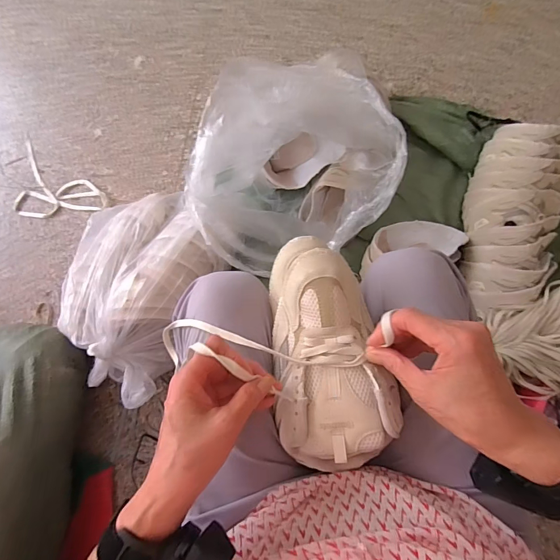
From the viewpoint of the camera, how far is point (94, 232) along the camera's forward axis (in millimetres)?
776

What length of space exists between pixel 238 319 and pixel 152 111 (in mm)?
793

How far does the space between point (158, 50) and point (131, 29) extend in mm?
110

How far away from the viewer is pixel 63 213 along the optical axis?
89.9 centimetres

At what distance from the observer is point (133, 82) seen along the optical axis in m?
0.96

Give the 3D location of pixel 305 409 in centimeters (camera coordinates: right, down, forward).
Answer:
(2.4, 11.9, 32.7)

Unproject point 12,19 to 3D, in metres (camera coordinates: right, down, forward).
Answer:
(-0.787, -0.767, 1.038)

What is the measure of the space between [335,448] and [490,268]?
0.55m

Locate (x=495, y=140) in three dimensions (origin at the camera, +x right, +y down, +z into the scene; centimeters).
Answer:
(46.5, -30.1, 76.3)

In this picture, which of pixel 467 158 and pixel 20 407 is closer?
pixel 20 407

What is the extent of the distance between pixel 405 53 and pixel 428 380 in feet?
3.03

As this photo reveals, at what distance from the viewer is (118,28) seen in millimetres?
991

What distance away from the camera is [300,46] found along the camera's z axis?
929 millimetres

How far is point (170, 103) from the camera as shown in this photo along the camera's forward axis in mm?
938

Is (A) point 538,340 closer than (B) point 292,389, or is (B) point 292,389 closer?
(B) point 292,389

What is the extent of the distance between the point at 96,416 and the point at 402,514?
27.92 inches

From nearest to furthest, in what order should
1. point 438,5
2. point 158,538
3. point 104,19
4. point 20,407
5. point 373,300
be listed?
point 158,538 → point 373,300 → point 20,407 → point 438,5 → point 104,19

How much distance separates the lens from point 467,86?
868 mm

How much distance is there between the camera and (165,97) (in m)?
0.94

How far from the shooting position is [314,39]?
36.71 inches

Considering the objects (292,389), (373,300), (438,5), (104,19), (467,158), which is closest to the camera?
(292,389)

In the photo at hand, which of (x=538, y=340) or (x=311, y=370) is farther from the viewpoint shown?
(x=538, y=340)

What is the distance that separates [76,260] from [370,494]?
0.69 meters
